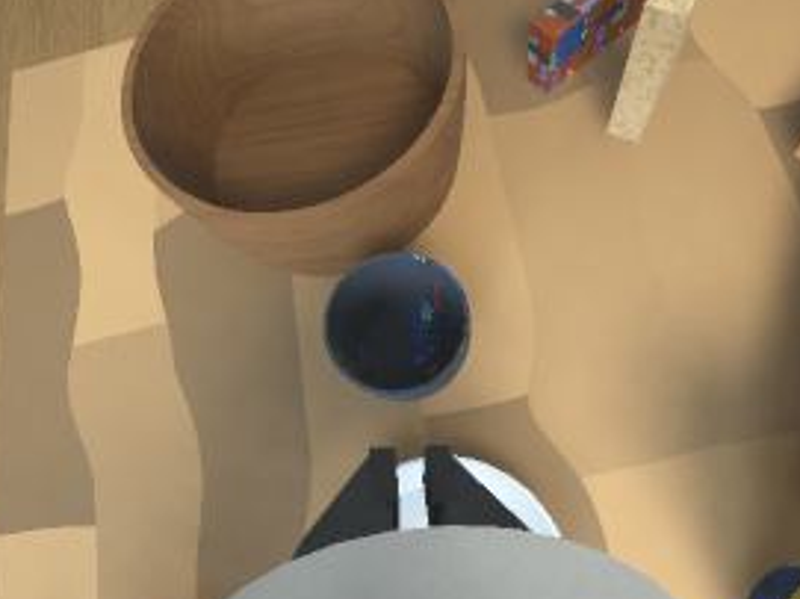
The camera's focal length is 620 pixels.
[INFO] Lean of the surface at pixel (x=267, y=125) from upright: 90°
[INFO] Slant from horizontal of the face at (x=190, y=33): 87°
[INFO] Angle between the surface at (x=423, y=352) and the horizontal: 0°
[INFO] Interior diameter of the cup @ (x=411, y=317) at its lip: 5.2 cm
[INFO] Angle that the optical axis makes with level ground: 69°
